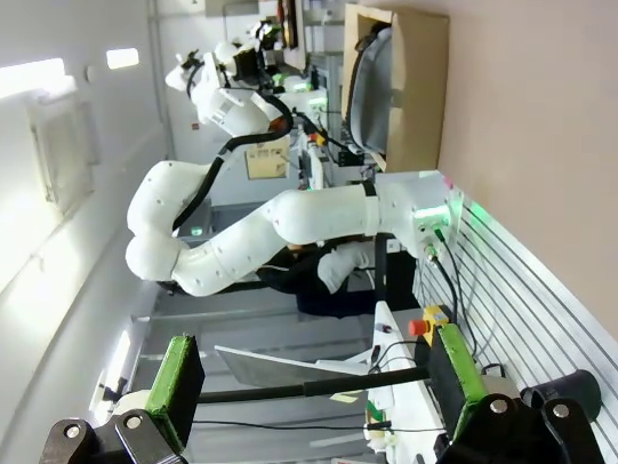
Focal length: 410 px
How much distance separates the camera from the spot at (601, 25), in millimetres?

Maybe 242 millimetres.

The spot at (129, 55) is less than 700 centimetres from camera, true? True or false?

true

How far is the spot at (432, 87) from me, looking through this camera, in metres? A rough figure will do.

It's roughly 0.55 metres from the lens.

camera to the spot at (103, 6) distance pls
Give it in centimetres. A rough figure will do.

I'd estimate 313 centimetres.

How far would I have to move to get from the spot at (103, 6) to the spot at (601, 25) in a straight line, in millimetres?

About 4083 millimetres.

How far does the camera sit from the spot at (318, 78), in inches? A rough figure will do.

It's 102 inches away.

